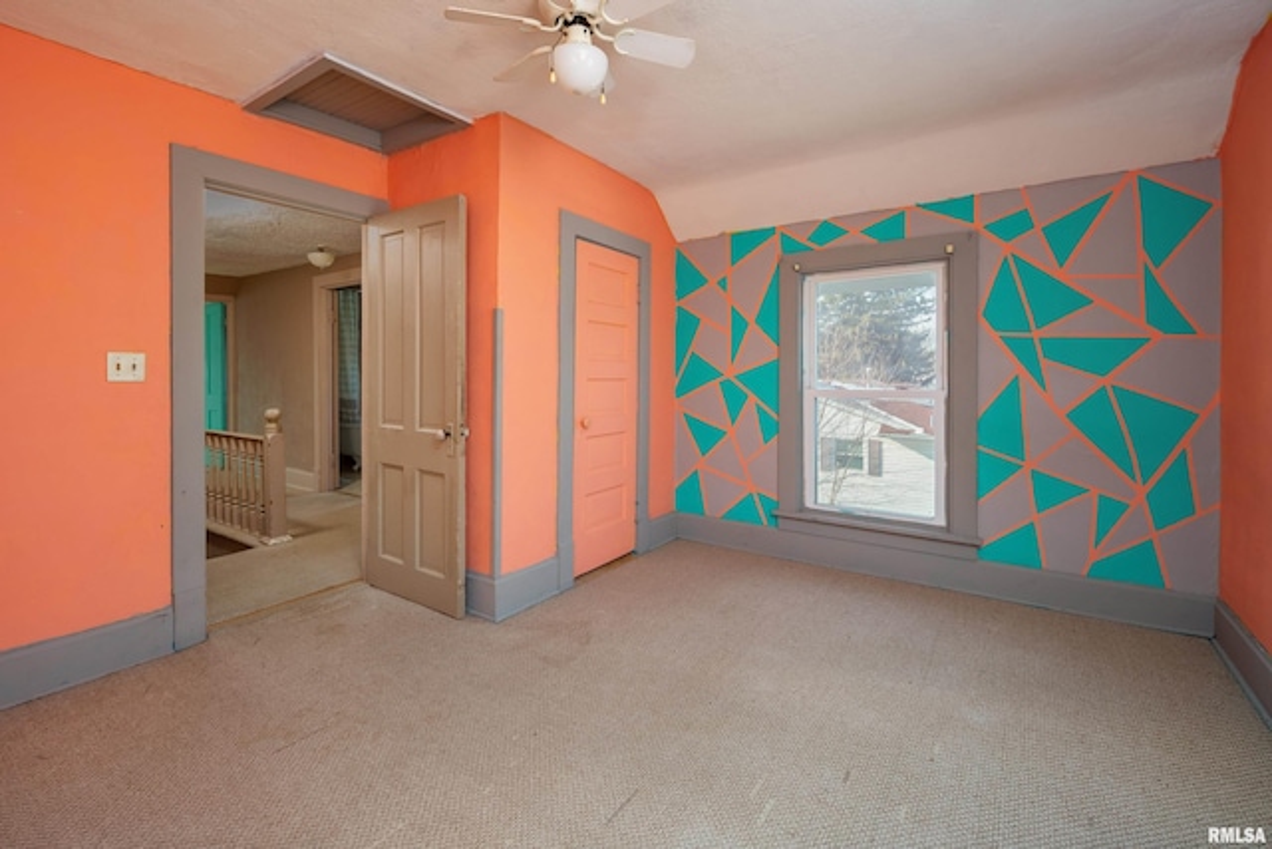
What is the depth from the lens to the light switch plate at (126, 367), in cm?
241.8
